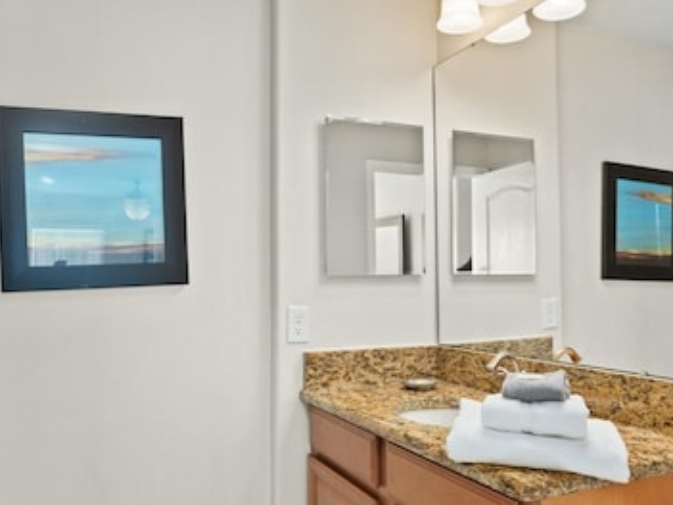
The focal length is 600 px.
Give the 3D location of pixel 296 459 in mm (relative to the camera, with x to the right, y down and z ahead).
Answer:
(-143, 736, 2084)

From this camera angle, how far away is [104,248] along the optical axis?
1.89 metres

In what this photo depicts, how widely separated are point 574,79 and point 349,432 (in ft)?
4.11

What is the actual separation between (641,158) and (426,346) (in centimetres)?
104

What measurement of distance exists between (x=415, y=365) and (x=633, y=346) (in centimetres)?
86

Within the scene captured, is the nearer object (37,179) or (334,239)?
(37,179)

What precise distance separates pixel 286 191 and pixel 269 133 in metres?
0.22

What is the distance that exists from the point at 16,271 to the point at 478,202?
1563 millimetres

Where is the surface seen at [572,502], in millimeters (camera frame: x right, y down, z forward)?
(460, 487, 1144)

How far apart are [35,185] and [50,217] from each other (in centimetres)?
10

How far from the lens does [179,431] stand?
1.97 m

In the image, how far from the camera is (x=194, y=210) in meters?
2.04

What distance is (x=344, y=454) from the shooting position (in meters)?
1.82

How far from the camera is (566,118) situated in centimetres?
187

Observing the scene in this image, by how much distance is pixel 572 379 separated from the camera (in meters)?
1.73

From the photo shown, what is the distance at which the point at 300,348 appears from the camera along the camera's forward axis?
6.90 feet

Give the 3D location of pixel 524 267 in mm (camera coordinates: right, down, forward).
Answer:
(628, 55, 2014)

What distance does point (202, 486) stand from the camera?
6.51 ft

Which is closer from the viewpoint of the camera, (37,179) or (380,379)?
(37,179)

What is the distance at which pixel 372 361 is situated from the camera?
2.18 m
